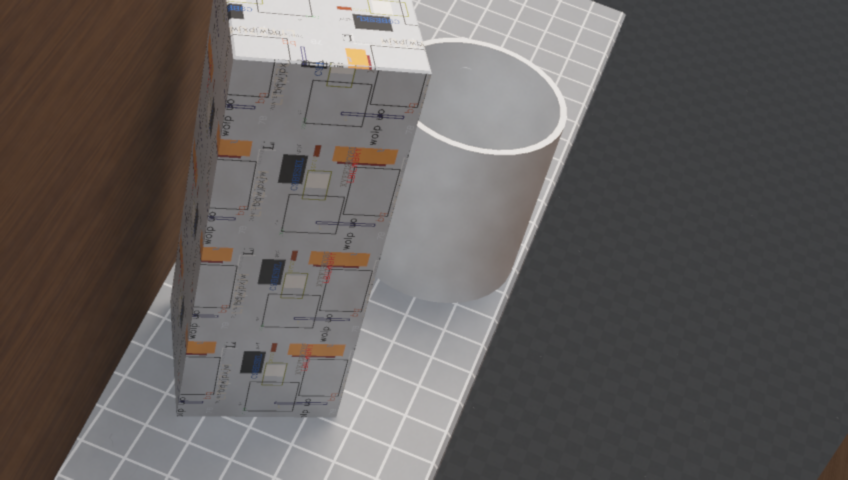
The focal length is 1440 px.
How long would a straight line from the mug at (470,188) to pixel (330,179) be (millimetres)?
130 millimeters
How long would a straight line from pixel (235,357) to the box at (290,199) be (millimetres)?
91 millimeters
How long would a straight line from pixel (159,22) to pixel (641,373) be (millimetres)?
1350 millimeters
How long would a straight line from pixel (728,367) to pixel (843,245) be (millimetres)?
354 millimeters
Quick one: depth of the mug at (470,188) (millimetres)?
654 millimeters
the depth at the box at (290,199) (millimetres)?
540 millimeters
